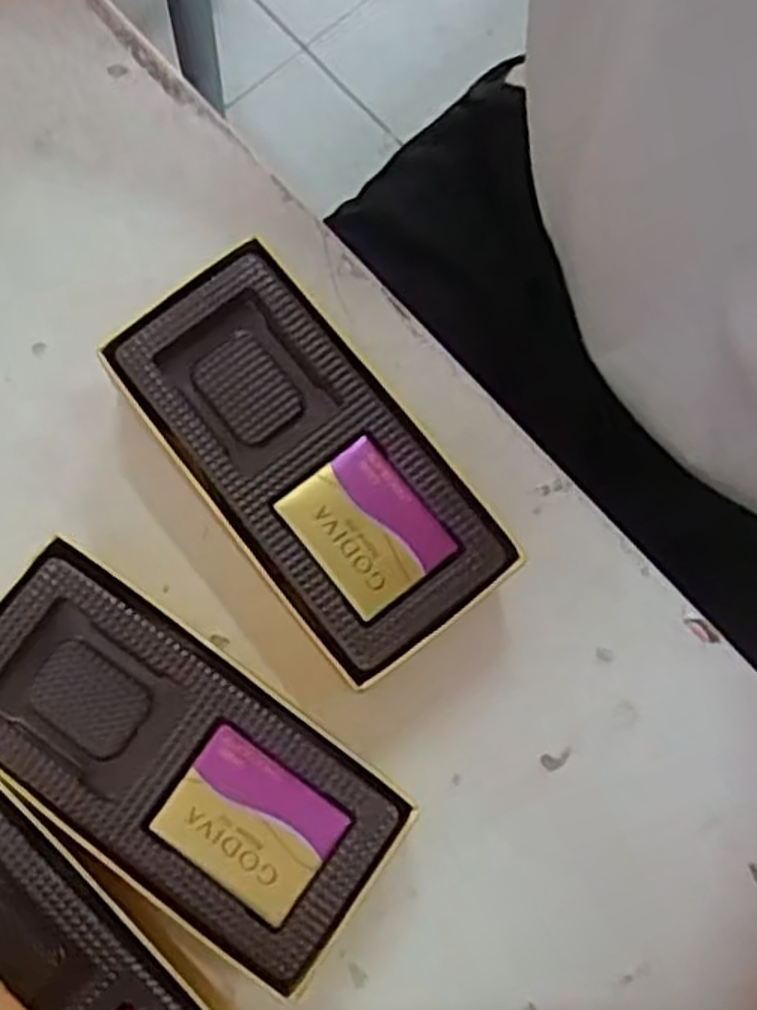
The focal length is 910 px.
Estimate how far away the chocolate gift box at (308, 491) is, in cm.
25.4
